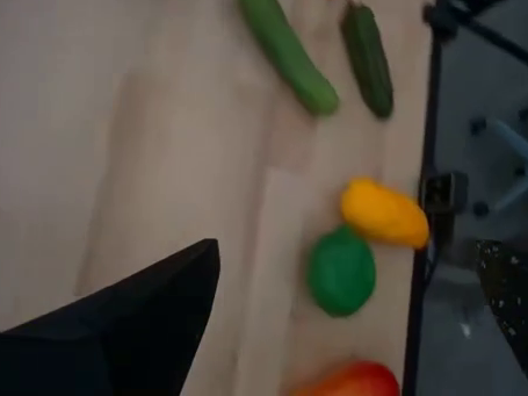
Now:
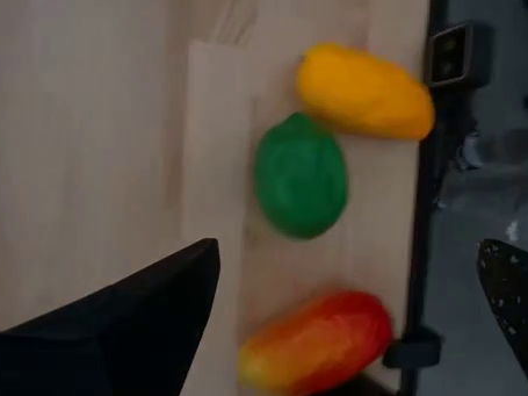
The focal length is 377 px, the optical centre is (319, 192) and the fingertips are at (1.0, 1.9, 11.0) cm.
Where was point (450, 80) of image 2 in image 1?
[441, 209]
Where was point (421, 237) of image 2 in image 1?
[416, 323]
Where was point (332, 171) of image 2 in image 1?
[365, 268]
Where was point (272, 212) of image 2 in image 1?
[318, 295]
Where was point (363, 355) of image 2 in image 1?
out of view
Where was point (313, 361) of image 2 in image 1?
out of view
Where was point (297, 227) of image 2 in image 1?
[336, 307]
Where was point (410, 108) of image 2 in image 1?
[413, 226]
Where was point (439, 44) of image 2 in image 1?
[430, 181]
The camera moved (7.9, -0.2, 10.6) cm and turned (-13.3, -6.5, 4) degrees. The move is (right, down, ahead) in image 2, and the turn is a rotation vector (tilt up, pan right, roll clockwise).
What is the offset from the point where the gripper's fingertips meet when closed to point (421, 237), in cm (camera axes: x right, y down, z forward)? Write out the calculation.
Same point in image 1: (416, 323)
Lens distortion: small
With the camera's turn undone = (416, 323) rotated by (13.3, 6.5, -4) degrees = (463, 225)
Disparity in x = 463 - 421 = 42 px
Pixels from centre = 463 - 319 = 144 px
Depth = (focal length × move right - pixels from centre × move ahead) / disparity = (377 × 7.9 - 144 × 10.6) / 42 = (2978.3 - 1526.4) / 42 = 1451.9 / 42 = 34.6 cm
Right of the camera = (x - centre x) × depth / focal length = (421 - 319) × 34.6 / 377 = 9.4 cm
Down from the camera = (y - centre y) × depth / focal length = (237 - 192) × 34.6 / 377 = 4.1 cm
From the fingertips = (right, down, depth) - fingertips = (9.4, 4.1, 34.6) - (1.0, 1.9, 11.0) = (8.4, 2.2, 23.6) cm
Would the fingertips close on that exact spot? no
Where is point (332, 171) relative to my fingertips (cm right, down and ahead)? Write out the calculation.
Same point in image 1: (365, 268)
Lens distortion: small
With the camera's turn undone = (365, 268) rotated by (13.3, 6.5, -4) degrees = (410, 175)
Disparity in x = 410 - 332 = 78 px
Pixels from centre = 410 - 319 = 91 px
Depth = (focal length × move right - pixels from centre × move ahead) / disparity = (377 × 7.9 - 91 × 10.6) / 78 = (2978.3 - 964.6) / 78 = 2013.7 / 78 = 25.8 cm
Right of the camera = (x - centre x) × depth / focal length = (332 - 319) × 25.8 / 377 = 0.9 cm
Down from the camera = (y - centre y) × depth / focal length = (171 - 192) × 25.8 / 377 = -1.4 cm
From the fingertips = (right, down, depth) - fingertips = (0.9, -1.4, 25.8) - (1.0, 1.9, 11.0) = (-0.1, -3.3, 14.8) cm
Would the fingertips close on that exact spot? no
